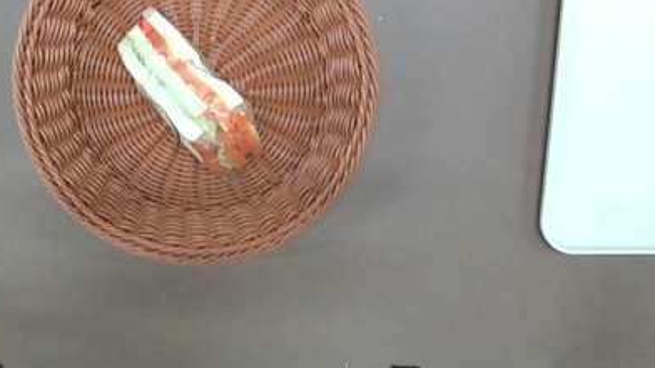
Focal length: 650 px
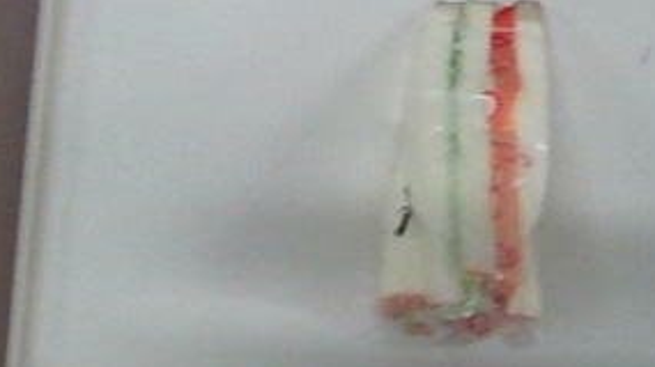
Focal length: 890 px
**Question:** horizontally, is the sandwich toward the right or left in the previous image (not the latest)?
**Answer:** Left.

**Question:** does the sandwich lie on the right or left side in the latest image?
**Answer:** Right.

